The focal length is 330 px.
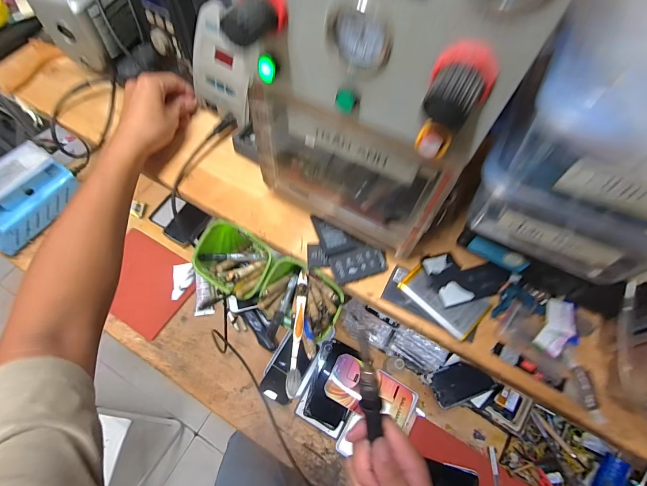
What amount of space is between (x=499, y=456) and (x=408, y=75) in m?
0.72

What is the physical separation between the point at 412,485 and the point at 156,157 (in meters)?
0.49

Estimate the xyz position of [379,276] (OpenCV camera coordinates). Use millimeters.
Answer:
(66, 41, 409)

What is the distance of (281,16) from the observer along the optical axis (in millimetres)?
232

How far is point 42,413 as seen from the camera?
239 mm

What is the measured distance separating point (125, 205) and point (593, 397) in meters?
0.56

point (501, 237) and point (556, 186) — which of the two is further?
point (501, 237)

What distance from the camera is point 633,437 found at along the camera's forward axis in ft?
1.10

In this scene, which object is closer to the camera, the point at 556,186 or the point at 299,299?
the point at 556,186

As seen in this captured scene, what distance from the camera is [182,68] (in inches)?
19.99

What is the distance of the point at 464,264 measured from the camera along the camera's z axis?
0.42 metres

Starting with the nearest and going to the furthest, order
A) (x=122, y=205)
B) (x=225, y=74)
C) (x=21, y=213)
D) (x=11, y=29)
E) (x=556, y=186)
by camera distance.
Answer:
(x=556, y=186), (x=122, y=205), (x=225, y=74), (x=11, y=29), (x=21, y=213)

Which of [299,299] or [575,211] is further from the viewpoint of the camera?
[299,299]

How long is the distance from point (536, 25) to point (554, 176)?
0.10 meters

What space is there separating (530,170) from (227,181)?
361 millimetres

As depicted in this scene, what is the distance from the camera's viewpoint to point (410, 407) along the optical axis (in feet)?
2.21

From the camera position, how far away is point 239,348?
714 millimetres

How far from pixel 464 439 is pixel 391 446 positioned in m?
0.46

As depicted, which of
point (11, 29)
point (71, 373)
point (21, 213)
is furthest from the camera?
point (21, 213)

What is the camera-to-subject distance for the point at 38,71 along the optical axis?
21.82 inches

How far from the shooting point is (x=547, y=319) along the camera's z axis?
0.39 meters

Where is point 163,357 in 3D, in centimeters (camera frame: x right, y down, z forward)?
(-34.6, 24.9, 69.7)

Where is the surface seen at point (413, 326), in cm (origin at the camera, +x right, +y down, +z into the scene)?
(10.2, 9.7, 38.7)
